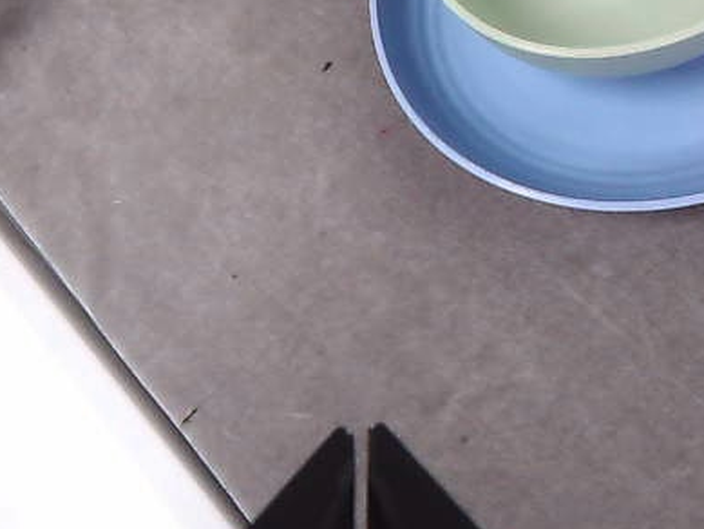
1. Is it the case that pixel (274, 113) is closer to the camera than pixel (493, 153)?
no
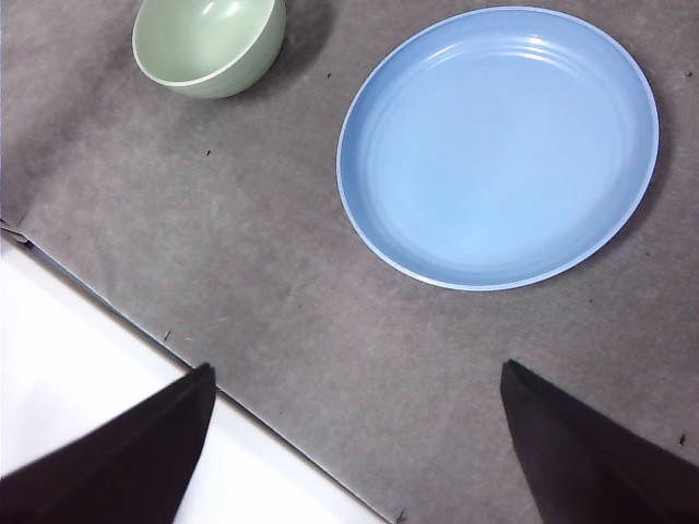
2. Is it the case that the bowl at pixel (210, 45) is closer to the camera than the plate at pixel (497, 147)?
no
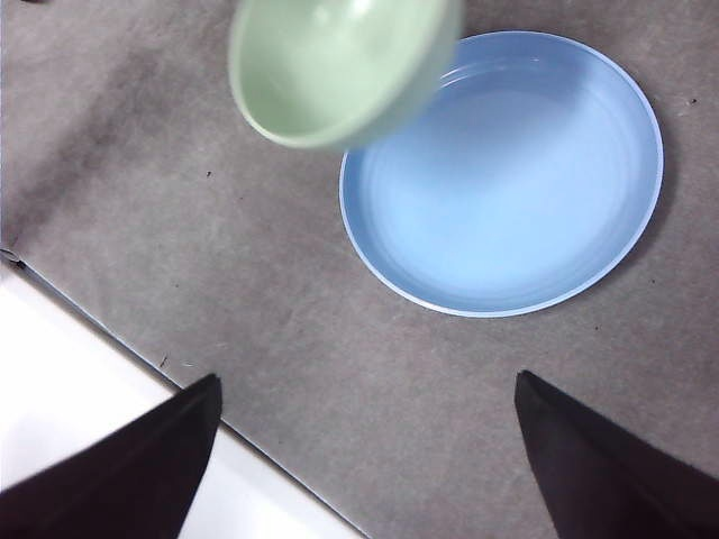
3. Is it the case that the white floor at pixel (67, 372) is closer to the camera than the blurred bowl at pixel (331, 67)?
no
